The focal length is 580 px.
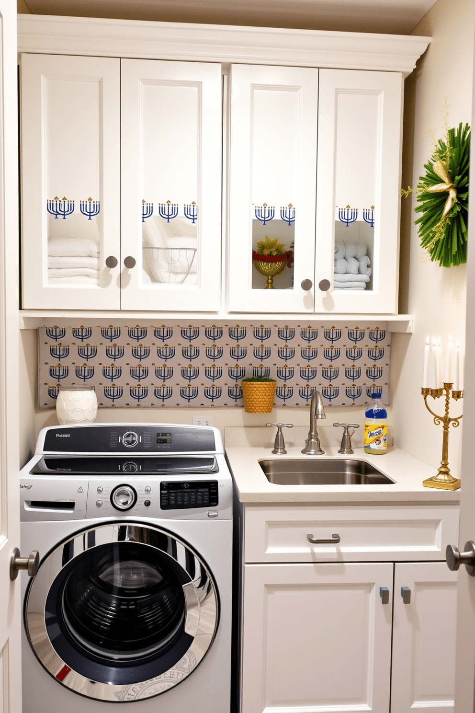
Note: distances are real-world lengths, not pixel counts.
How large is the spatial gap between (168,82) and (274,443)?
1451mm

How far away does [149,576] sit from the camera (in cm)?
189

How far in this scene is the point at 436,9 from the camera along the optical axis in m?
2.12

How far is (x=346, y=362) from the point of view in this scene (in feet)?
8.29

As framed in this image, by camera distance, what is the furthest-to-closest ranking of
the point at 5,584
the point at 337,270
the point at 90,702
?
the point at 337,270 > the point at 90,702 > the point at 5,584

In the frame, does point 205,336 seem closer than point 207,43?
No

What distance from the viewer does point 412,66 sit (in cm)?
215

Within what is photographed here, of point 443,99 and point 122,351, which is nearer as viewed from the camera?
point 443,99

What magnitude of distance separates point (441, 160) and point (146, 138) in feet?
3.33

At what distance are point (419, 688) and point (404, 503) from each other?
0.62m

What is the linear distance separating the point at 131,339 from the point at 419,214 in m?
1.26

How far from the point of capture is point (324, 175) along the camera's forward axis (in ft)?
7.02

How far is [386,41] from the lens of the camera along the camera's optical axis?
6.91 feet

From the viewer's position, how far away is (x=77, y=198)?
6.79 ft

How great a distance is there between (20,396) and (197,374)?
717 millimetres

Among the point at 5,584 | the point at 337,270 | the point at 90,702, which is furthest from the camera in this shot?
the point at 337,270

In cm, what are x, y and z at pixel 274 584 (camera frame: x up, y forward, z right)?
(-73, 186, 12)

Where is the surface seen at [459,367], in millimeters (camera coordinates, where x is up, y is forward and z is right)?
(-36, 1866, 712)

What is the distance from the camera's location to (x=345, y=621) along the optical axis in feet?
6.20

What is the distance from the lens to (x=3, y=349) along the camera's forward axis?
1028 millimetres

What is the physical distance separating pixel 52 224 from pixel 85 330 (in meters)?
0.50

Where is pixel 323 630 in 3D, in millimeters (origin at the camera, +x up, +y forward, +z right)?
(-884, 1883, 278)
